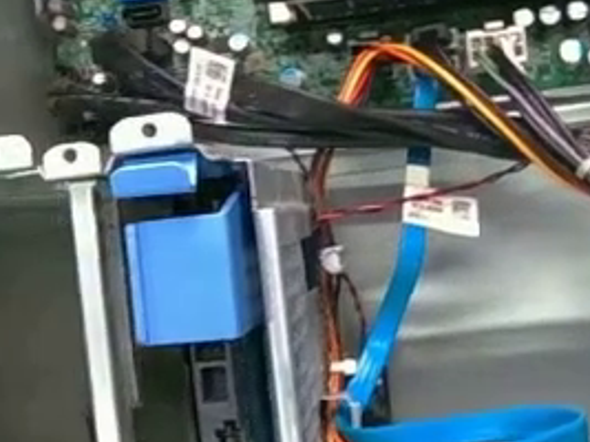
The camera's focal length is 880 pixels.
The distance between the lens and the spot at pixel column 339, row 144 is 0.264 m.
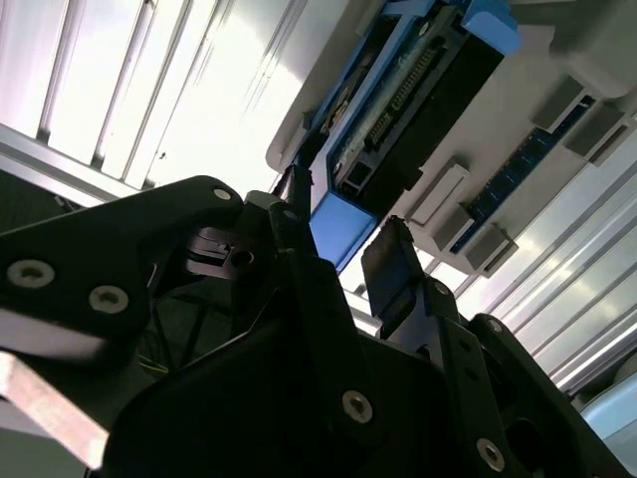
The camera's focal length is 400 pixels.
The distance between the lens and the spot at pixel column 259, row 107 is 0.280 m.
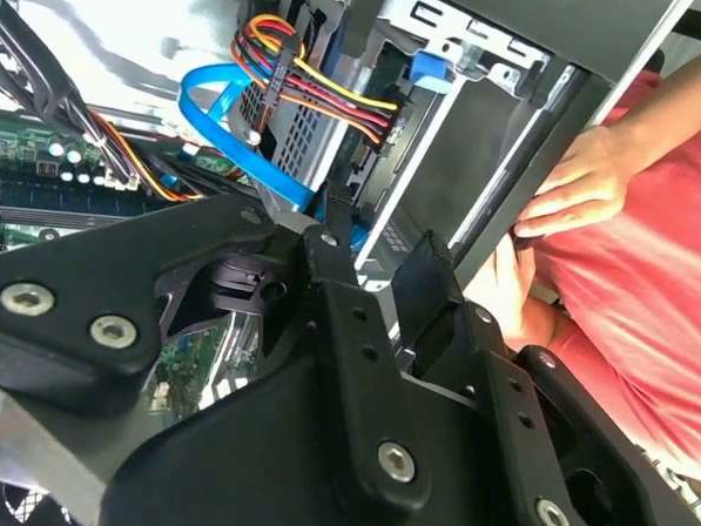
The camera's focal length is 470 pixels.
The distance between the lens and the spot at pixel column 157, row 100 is 0.300 m.
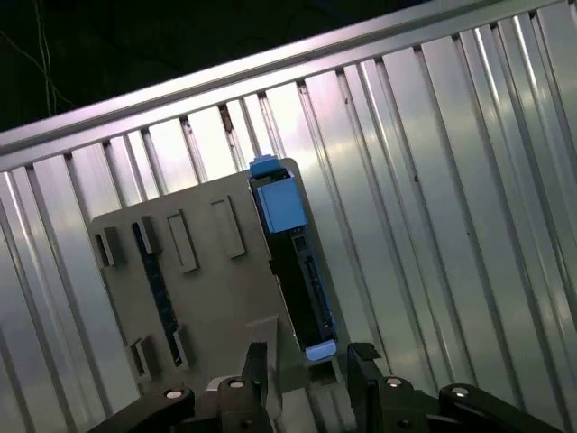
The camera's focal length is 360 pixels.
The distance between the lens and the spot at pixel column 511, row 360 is 0.357 m.
